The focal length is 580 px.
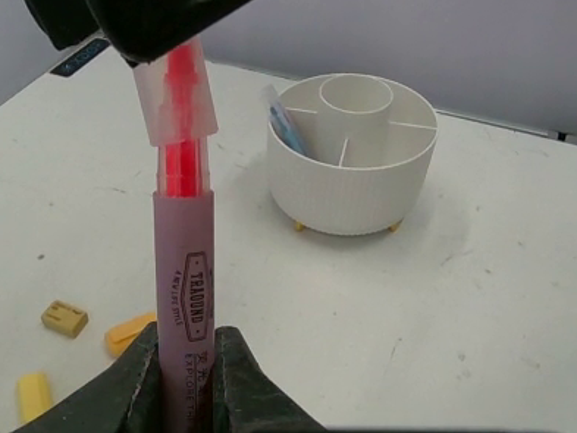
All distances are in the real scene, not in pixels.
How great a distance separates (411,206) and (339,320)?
0.135 m

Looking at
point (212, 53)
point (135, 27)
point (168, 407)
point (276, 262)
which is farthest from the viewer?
point (212, 53)

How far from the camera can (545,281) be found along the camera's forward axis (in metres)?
0.529

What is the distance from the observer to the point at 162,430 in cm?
11.0

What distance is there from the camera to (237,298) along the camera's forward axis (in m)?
0.493

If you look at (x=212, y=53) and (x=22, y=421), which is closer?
(x=22, y=421)

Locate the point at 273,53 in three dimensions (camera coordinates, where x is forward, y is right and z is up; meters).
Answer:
(0.815, -0.022, 0.221)

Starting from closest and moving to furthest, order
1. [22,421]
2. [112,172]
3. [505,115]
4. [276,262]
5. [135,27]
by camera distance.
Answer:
[135,27], [22,421], [276,262], [112,172], [505,115]

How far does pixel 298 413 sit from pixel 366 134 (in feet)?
1.446

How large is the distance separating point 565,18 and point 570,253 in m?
0.272

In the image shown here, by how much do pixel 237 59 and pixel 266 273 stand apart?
42.6cm

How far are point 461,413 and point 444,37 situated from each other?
0.465 metres

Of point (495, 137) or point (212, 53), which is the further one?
point (212, 53)

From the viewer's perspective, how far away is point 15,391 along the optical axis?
412mm

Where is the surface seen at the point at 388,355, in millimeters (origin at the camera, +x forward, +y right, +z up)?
(461, 78, -111)

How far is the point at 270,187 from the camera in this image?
21.75 inches

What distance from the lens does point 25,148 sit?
2.085 ft

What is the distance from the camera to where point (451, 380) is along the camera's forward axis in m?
0.448

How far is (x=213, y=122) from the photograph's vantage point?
10.3 cm

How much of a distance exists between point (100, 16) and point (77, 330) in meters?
0.422

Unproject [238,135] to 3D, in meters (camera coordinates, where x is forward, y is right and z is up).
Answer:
(0.668, -0.058, 0.091)

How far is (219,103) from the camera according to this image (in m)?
0.717

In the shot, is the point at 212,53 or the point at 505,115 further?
the point at 212,53
